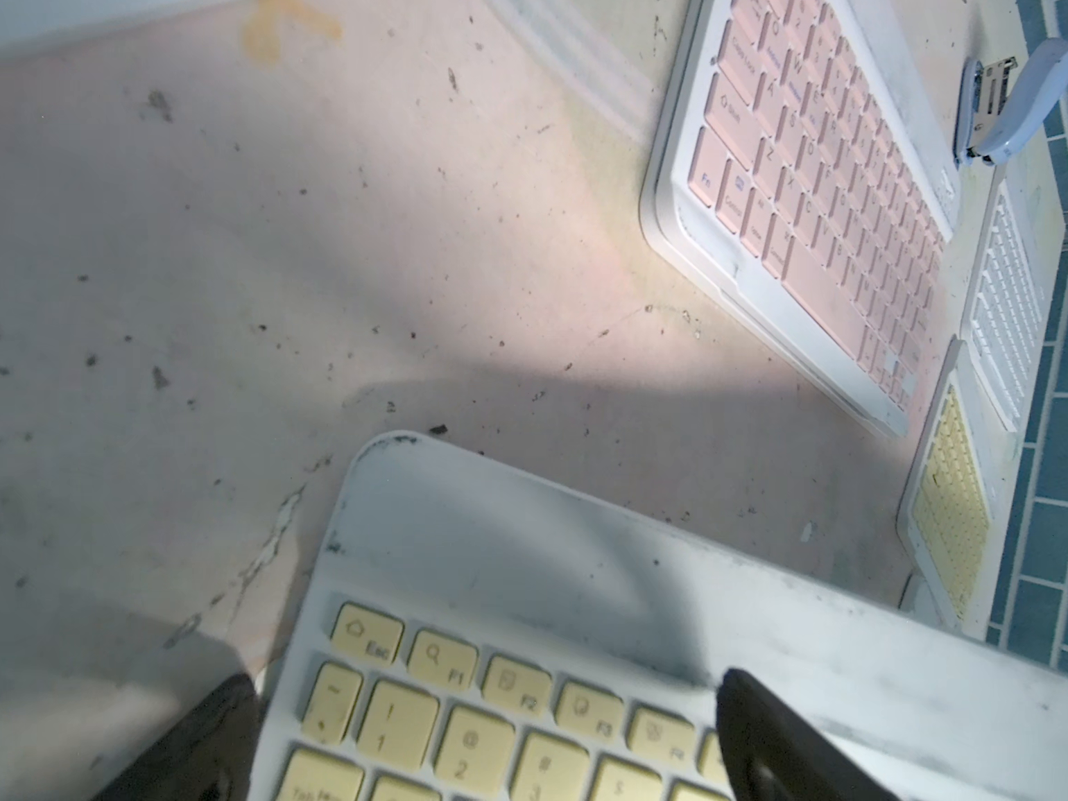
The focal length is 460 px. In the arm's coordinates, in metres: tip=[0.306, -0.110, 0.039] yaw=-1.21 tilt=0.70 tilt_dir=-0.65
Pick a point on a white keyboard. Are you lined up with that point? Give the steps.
White keyboard: at (796, 207)
Spot straight below the gripper: (488, 675)
Error right in the image ≈ 0.155 m
Error up in the image ≈ 0.115 m
Image right, in the arm's axes = (cos(yaw), sin(yaw)) = (cos(-1.21), sin(-1.21)) = (0.353, -0.936)
Image up, in the arm's axes = (-sin(yaw), cos(yaw)) = (0.936, 0.353)
Move = error right × image right + error up × image up = 0.155 × (0.353, -0.936) + 0.115 × (0.936, 0.353) = (0.162, -0.104) m
Target = tip + move = (0.306, -0.110) + (0.162, -0.104) = (0.468, -0.214) m
Distance to move = √(0.162² + (-0.104)²) = 0.193 m
Lined up (within 0.02 m)? 0.193 ≥ 0.02, so no
